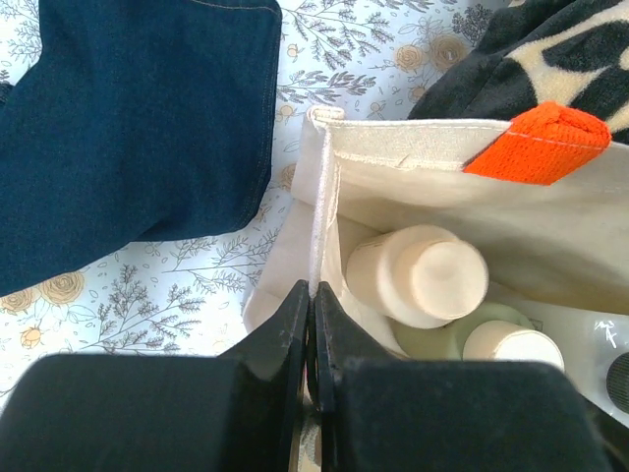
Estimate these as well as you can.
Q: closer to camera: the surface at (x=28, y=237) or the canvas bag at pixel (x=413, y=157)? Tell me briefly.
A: The nearer one is the canvas bag at pixel (x=413, y=157).
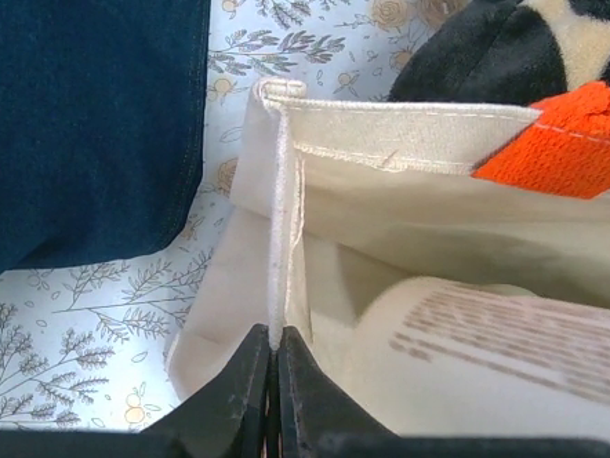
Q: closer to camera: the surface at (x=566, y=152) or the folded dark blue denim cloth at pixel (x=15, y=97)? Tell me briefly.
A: The nearer one is the surface at (x=566, y=152).
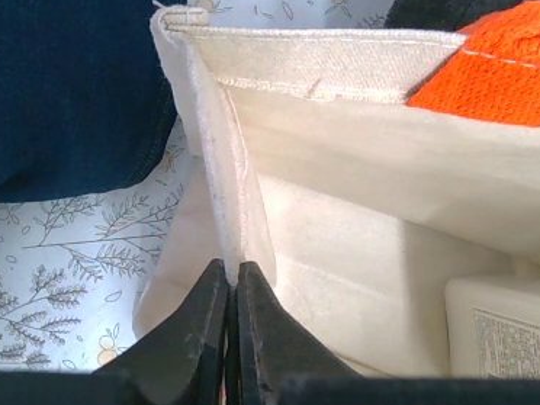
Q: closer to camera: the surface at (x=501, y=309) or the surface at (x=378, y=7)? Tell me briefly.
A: The nearer one is the surface at (x=501, y=309).
